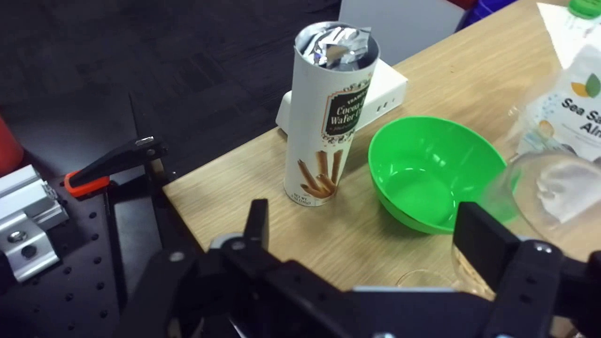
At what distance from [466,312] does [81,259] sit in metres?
0.33

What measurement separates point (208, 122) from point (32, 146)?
1212 mm

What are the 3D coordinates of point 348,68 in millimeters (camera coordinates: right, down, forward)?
(36, -77, 260)

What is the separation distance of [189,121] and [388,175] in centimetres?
131.6

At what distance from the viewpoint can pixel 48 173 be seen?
0.37m

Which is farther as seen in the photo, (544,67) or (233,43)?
(233,43)

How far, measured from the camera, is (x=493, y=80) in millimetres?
587

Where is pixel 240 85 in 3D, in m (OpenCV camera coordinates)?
(-0.303, -0.430, 1.733)

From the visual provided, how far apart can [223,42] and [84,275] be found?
1.80 m

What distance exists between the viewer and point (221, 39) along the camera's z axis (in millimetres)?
1912

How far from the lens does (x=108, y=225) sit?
13.02 inches

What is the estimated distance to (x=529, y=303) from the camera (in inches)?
3.23

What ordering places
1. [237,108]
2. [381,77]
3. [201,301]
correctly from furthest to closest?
[237,108] > [381,77] > [201,301]

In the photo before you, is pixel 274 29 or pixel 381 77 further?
pixel 274 29

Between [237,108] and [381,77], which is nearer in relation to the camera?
[381,77]

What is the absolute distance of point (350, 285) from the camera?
35.5cm

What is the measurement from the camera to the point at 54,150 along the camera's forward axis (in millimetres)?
394

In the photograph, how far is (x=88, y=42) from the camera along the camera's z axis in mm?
1775

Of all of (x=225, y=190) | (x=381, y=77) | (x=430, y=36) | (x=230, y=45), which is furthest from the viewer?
(x=230, y=45)

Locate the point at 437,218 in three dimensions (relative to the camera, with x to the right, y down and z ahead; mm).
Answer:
(163, 56, 410)

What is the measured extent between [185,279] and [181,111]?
5.291 ft

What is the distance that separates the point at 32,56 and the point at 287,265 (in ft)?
6.98

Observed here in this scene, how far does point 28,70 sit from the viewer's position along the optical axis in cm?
161.5
